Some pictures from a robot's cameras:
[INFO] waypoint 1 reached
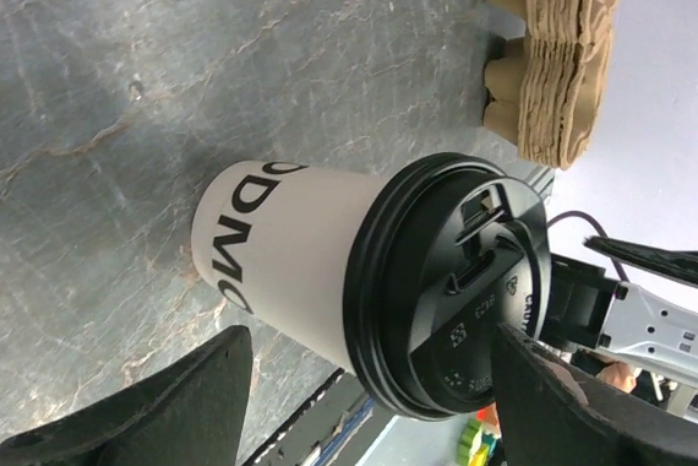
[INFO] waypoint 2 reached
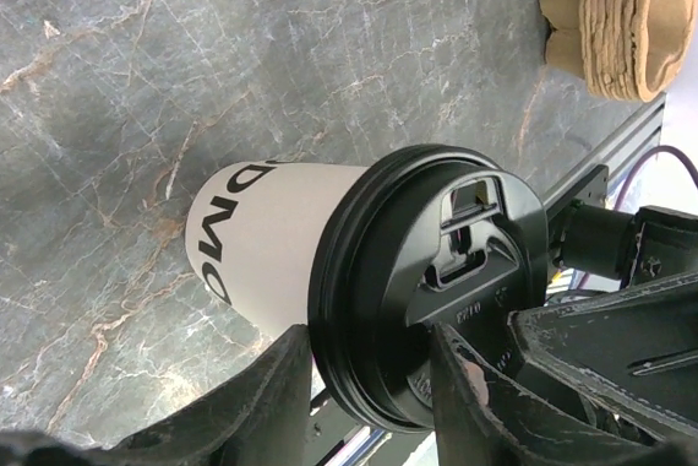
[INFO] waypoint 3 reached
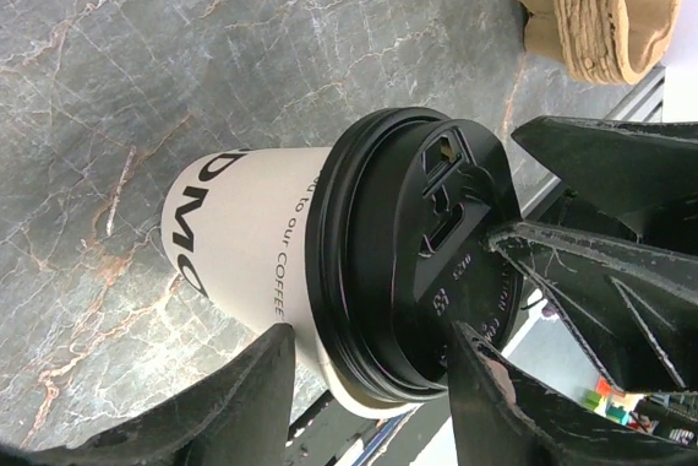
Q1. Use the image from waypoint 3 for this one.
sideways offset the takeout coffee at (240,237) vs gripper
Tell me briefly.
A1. Roughly 1.6 inches left.

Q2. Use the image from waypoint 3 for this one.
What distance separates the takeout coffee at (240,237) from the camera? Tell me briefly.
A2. The takeout coffee at (240,237) sits about 6.5 inches away.

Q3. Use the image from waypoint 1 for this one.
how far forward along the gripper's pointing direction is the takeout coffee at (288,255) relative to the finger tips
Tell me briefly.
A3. Around 1.5 inches to go.

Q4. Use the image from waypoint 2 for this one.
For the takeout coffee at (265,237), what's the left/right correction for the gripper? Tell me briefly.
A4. Should be 1.3 inches left.

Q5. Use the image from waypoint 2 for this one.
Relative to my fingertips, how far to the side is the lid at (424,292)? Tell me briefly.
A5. Roughly 0.6 inches right.

